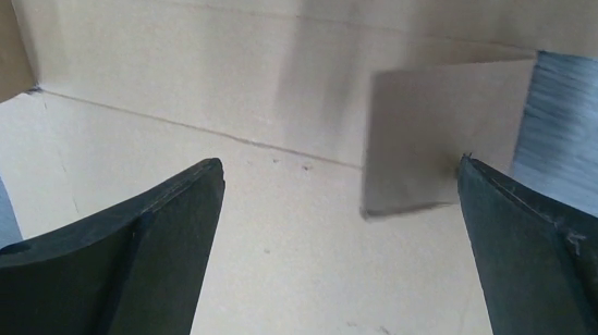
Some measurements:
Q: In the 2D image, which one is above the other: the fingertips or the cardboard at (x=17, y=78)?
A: In the 2D image, the cardboard at (x=17, y=78) is above the fingertips.
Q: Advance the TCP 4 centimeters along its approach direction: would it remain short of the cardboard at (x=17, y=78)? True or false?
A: true
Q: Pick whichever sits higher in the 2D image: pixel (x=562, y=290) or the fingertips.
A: The fingertips are higher in the 2D image.
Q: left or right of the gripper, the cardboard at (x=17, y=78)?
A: The cardboard at (x=17, y=78)? left.
